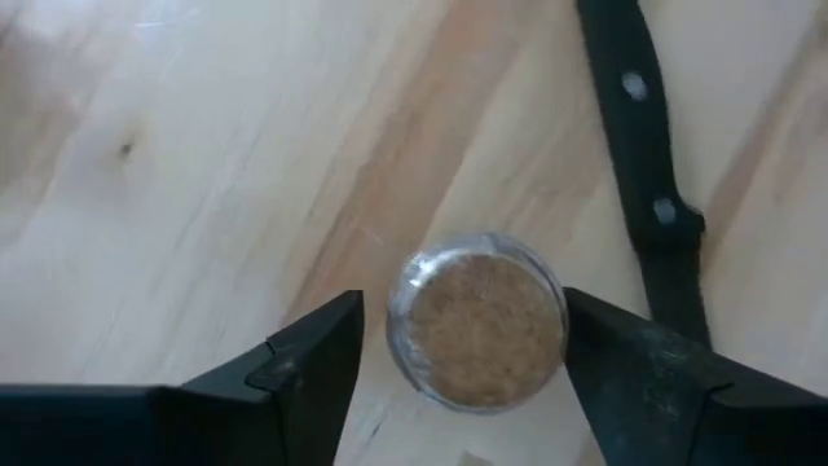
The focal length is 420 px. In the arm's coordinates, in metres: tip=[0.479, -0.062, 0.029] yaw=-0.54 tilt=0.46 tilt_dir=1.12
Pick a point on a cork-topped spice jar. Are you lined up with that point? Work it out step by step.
Cork-topped spice jar: at (475, 306)
Where the gripper would land: (455, 309)
Offset right in the image ≈ 0.003 m
Offset up in the image ≈ 0.003 m
Image right, in the arm's axes = (cos(yaw), sin(yaw)) = (cos(-0.54), sin(-0.54)) = (0.858, -0.514)
Image up, in the arm's axes = (-sin(yaw), cos(yaw)) = (0.514, 0.858)
Move = offset right × image right + offset up × image up = 0.003 × (0.858, -0.514) + 0.003 × (0.514, 0.858) = (0.004, 0.001) m
New position = tip + move = (0.479, -0.062) + (0.004, 0.001) = (0.483, -0.061) m
Length of the move = √(0.004² + 0.001²) = 0.004 m
Lined up (within 0.02 m)? 0.004 < 0.02, so yes
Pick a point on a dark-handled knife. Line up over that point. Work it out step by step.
Dark-handled knife: at (665, 224)
Where the gripper would land: (455, 309)
Offset right in the image ≈ 0.064 m
Offset up in the image ≈ 0.025 m
Image right, in the arm's axes = (cos(yaw), sin(yaw)) = (cos(-0.54), sin(-0.54)) = (0.858, -0.514)
Image up, in the arm's axes = (-sin(yaw), cos(yaw)) = (0.514, 0.858)
Move = offset right × image right + offset up × image up = 0.064 × (0.858, -0.514) + 0.025 × (0.514, 0.858) = (0.068, -0.011) m
New position = tip + move = (0.479, -0.062) + (0.068, -0.011) = (0.547, -0.073) m
Length of the move = √(0.068² + (-0.011)²) = 0.069 m
Lined up already (within 0.02 m)? 0.069 ≥ 0.02, so no
